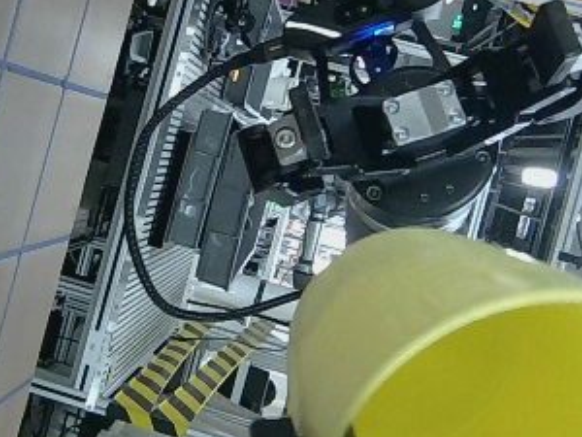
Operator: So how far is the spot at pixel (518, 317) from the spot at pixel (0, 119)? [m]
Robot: 0.900 m
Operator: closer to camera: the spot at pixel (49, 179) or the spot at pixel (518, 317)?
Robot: the spot at pixel (518, 317)
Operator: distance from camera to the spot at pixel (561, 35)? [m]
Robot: 0.344 m
